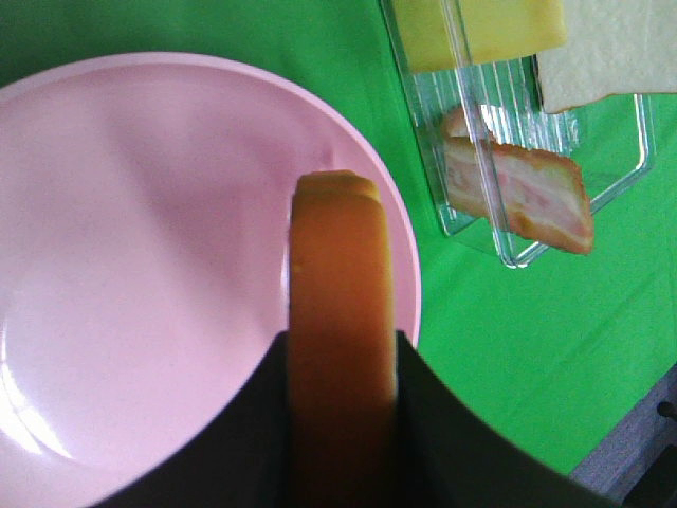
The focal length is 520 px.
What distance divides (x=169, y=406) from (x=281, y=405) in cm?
14.4

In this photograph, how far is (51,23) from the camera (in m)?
0.176

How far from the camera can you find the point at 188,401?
21.5 cm

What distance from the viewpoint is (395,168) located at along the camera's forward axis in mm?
267

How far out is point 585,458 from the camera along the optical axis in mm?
411

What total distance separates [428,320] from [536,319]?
0.099 metres

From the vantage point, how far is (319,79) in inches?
9.27

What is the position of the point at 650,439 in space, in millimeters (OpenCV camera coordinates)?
(1232, 821, 2069)

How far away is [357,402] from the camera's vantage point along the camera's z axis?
0.084 meters

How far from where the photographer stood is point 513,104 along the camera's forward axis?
30.8cm

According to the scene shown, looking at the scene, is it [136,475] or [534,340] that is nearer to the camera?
[136,475]

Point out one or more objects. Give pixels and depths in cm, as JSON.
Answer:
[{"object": "plate", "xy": [139, 266], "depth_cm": 19.6}]

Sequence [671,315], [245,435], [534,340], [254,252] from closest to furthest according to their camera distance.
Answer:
1. [245,435]
2. [254,252]
3. [534,340]
4. [671,315]

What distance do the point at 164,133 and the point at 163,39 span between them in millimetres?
38

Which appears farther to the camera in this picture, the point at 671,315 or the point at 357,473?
the point at 671,315

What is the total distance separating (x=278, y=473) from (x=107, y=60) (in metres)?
0.130

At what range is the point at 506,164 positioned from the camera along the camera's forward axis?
0.228 meters

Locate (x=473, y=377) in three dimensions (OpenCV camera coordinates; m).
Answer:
(0.084, 0.090, 0.322)
